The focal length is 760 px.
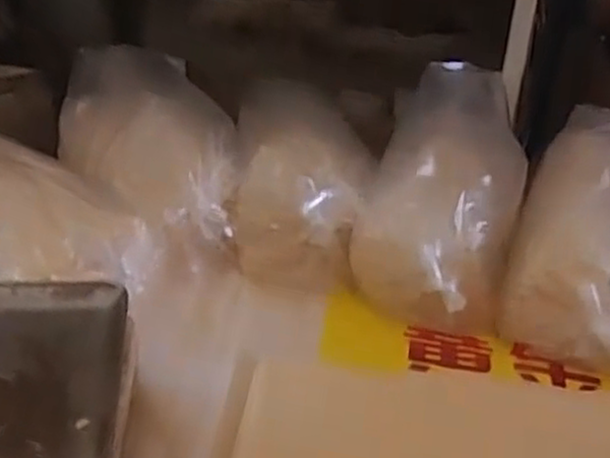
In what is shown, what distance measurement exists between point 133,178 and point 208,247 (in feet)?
0.32

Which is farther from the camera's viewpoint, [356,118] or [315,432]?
[356,118]

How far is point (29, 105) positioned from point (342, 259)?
1.887 feet

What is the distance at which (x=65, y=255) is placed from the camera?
2.010 feet

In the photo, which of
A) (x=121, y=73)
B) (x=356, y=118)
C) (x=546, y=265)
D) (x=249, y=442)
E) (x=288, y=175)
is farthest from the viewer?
(x=356, y=118)

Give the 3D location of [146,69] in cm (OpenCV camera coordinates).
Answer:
(-17.3, -17.4, 84.4)

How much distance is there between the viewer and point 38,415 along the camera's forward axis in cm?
48.1

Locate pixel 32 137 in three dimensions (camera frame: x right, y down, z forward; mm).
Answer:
(-382, -129, 1095)

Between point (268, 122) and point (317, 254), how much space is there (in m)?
0.17

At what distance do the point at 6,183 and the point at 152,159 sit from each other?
144 millimetres

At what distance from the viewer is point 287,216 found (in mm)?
727

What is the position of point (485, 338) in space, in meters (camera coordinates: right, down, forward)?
(0.173, 0.105, 0.723)

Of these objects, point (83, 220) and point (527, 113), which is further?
point (527, 113)

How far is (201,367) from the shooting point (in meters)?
0.66

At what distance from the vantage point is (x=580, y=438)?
59.1cm

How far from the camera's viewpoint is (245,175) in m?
0.76

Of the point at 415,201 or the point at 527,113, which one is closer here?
the point at 415,201

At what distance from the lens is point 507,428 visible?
60.9 cm

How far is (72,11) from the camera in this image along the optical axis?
57.16 inches

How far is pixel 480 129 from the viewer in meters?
0.82

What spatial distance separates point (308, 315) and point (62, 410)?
290mm

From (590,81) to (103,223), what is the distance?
2.673 ft

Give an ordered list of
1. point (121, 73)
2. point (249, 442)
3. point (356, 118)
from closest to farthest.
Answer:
point (249, 442) → point (121, 73) → point (356, 118)
